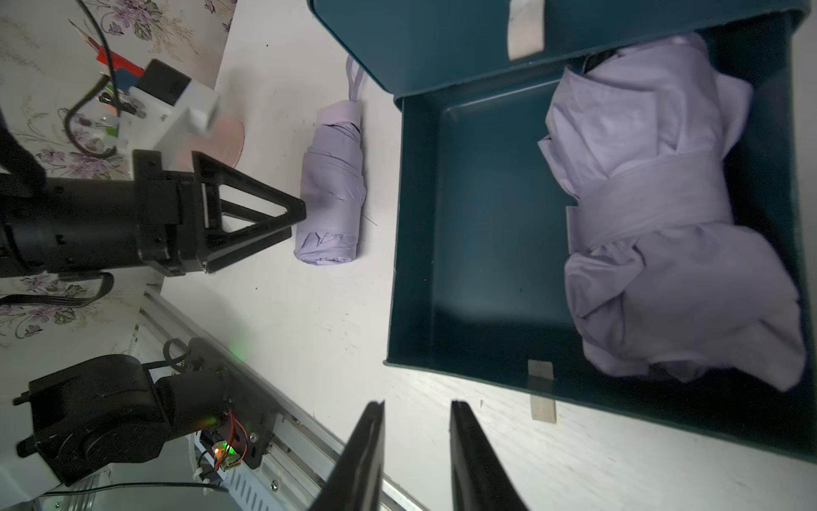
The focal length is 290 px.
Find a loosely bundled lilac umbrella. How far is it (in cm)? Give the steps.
Pixel: (333, 190)
Edges: (304, 158), (362, 163)
Span in the image = sqrt((362 - 304)^2 + (163 - 158)^2) = 58 px
Actual span: about 5.7 cm
Distance from the camera = focal length * actual span / span in the image = 290 * 5.7 / 58 = 28.5 cm
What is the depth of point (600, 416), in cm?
17.5
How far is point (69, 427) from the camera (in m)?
0.222
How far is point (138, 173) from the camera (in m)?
0.173
